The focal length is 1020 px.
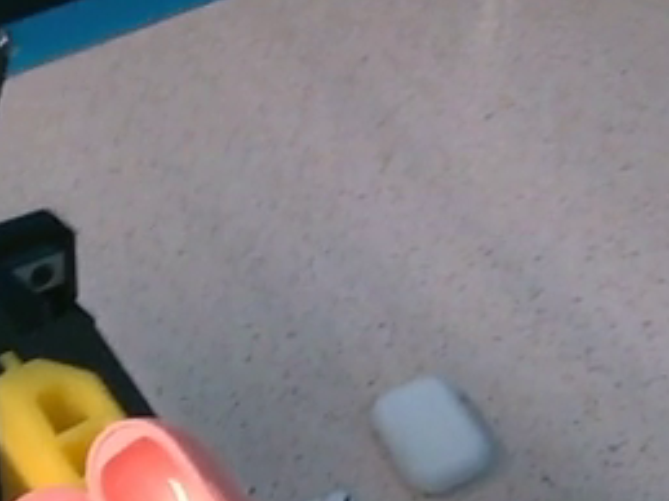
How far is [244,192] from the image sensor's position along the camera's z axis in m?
0.629

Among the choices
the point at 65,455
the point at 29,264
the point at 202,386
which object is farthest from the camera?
the point at 202,386

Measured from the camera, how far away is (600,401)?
1.675 ft

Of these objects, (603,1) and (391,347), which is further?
(603,1)

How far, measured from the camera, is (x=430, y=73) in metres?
0.702

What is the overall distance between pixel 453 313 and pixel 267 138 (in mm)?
187

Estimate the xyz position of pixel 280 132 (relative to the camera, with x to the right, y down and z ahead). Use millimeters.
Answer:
(-35, -75, 667)

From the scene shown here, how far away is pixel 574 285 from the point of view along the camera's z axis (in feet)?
1.856

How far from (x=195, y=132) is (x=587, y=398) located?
0.311m

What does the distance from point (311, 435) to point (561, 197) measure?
0.732 feet

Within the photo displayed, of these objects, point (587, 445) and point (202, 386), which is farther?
point (202, 386)

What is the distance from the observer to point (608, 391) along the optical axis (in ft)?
1.687

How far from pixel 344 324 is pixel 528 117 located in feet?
0.685

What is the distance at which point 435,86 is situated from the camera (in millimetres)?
693

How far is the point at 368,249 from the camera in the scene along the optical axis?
0.592 m

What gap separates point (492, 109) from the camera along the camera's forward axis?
67.3cm

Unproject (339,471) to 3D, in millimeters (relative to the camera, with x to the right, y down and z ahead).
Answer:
(3, 108, 489)

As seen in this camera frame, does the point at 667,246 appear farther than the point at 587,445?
Yes

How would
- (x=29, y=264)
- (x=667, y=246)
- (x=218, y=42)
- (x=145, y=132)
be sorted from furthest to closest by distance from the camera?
(x=218, y=42) → (x=145, y=132) → (x=667, y=246) → (x=29, y=264)

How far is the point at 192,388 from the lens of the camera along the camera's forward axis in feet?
1.730

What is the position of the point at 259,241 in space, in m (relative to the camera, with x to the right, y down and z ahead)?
(-0.044, -0.004, 0.599)

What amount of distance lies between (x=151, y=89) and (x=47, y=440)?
1.757 feet

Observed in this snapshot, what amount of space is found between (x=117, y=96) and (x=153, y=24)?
0.086 metres
